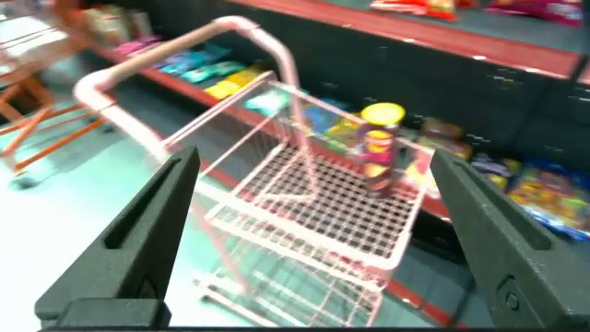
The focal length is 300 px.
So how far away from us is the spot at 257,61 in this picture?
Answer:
50.4 inches
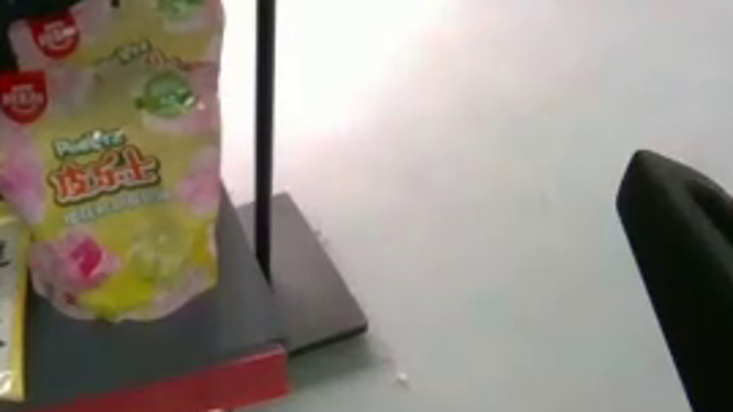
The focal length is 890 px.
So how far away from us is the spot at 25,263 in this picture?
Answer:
27.0 inches
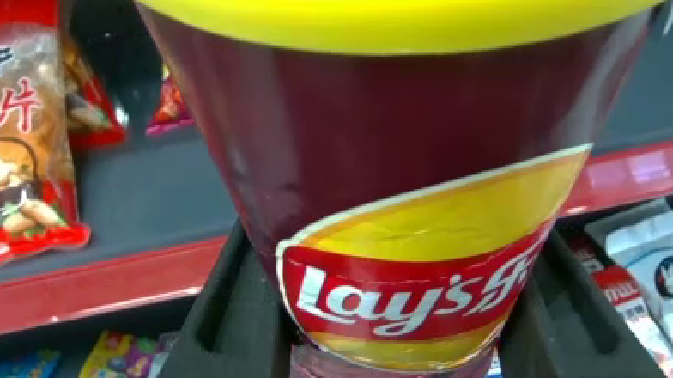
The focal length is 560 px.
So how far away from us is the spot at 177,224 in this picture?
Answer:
16.3 inches
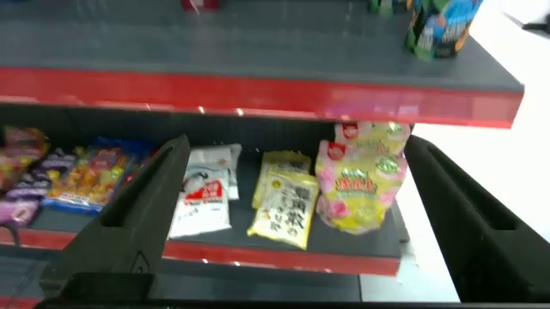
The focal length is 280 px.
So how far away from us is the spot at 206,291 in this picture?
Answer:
36.4 inches
